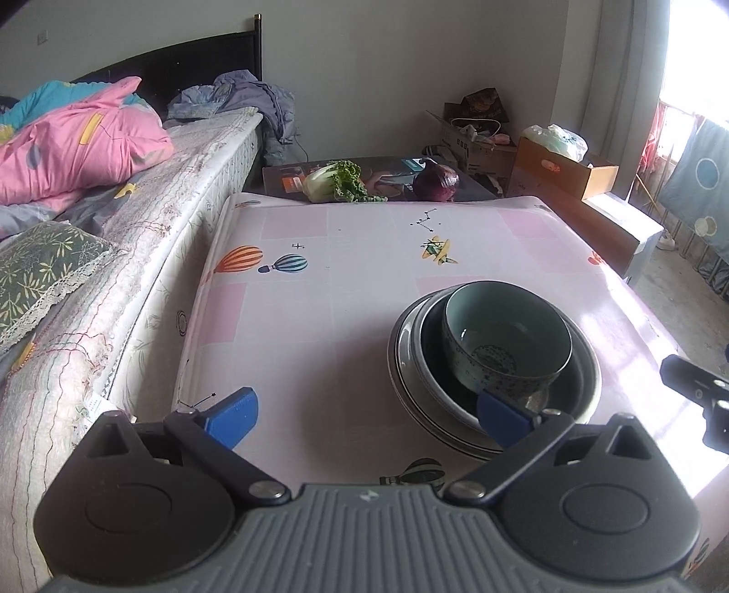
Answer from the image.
Is the table at (319,297) or the bowl at (506,338) the nearer one?
Answer:
the bowl
Is the spot at (530,259) less than 21 cm out from the lens? True or false?
Answer:
false
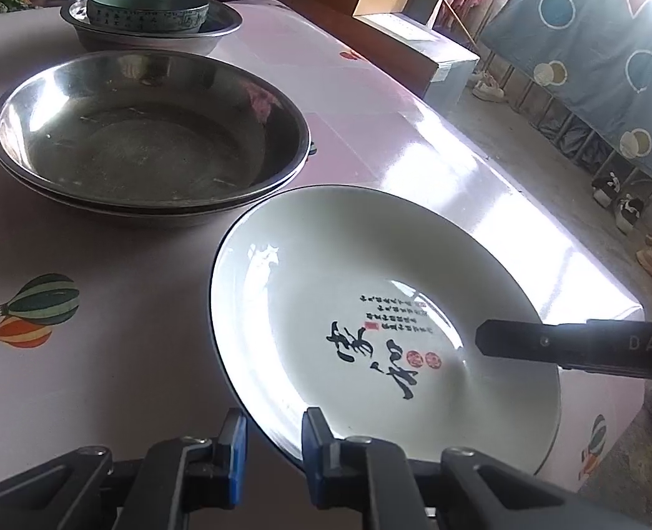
Is the stacked steel basins at (151,140) or the white plate at (370,309) the nearer one?
Answer:
the white plate
Is the spot at (602,97) less than 100 cm out from the lens? True or false?
Answer:
false
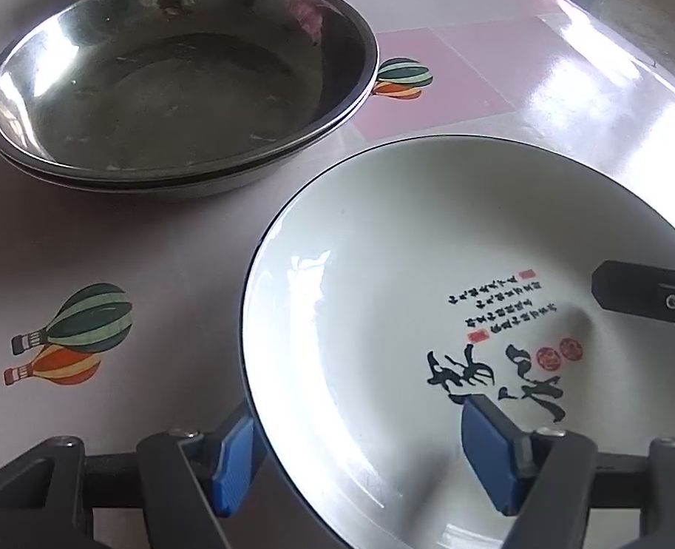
Is the spot at (319,69) or the spot at (321,450) the nearer one?
Answer:
the spot at (321,450)
Is the spot at (339,521) less than 30 cm out from the lens? True or false?
Answer:
true
